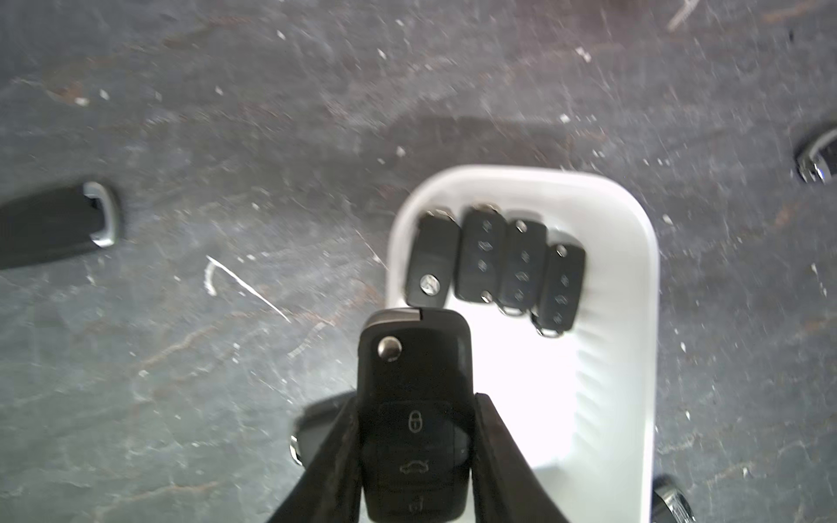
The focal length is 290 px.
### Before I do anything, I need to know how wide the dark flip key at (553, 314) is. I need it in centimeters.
2.9 cm

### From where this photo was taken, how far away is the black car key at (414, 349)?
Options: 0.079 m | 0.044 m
0.079 m

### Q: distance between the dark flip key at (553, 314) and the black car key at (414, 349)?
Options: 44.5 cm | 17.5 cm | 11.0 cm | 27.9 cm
17.5 cm

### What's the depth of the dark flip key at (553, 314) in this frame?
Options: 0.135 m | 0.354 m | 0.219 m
0.219 m

